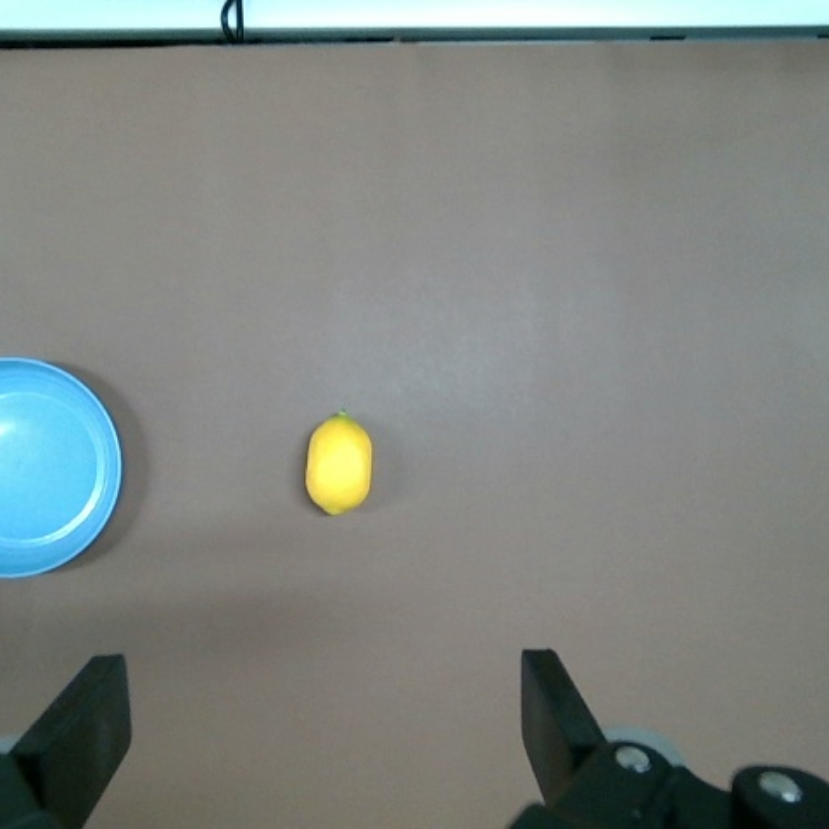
- Lit by the same flash from equal distance, which of the lemon located at [341, 453] or the blue plate located at [11, 448] would block more of the light?
(A) the blue plate (B) the lemon
- (A)
- Should someone behind the camera, looking the same way, grab the blue plate located at [11, 448] with their left or right hand to avoid reaching across their body?
(A) left (B) right
- (A)
- Where should a highlight box go to cover the blue plate located at [11, 448], left or right?
(A) left (B) right
- (A)
- Compared with the blue plate located at [11, 448], is the lemon located at [341, 453] the object that calls for a wider grip from the robot hand?
(A) yes (B) no
- (B)
